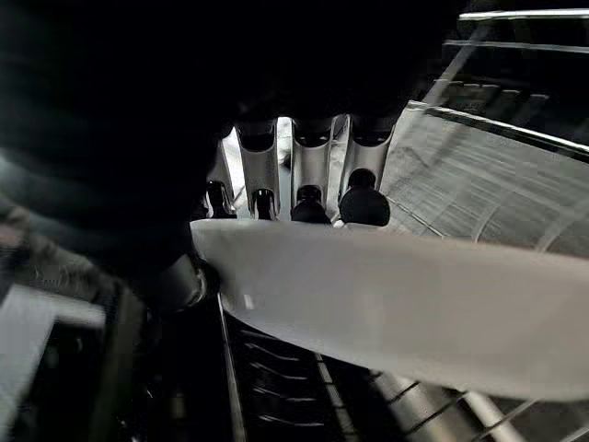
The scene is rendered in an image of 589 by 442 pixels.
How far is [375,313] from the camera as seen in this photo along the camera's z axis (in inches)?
3.11

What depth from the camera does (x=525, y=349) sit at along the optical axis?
0.07 m

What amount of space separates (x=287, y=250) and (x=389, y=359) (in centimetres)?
4.2

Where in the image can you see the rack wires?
[478, 138]

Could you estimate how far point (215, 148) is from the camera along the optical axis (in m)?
0.06

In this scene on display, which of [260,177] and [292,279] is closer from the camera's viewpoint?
[292,279]

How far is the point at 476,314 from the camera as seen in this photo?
6.8 cm

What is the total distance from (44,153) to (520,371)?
0.11 metres

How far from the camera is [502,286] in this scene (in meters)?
0.06

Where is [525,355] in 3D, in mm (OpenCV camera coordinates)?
(59, 29, 70)

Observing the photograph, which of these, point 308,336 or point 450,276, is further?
point 308,336

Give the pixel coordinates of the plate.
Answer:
(396,314)

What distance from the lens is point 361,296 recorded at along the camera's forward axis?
0.260 feet

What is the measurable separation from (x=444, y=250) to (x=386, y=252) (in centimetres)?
1.3

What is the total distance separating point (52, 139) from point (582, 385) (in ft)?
0.41

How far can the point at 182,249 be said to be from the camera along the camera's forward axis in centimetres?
8.1

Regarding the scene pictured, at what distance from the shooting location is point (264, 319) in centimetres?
10.1

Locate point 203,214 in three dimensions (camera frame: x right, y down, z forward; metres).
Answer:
(-0.038, -0.011, 0.144)

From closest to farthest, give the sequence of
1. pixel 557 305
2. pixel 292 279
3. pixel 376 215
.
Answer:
pixel 557 305 < pixel 292 279 < pixel 376 215
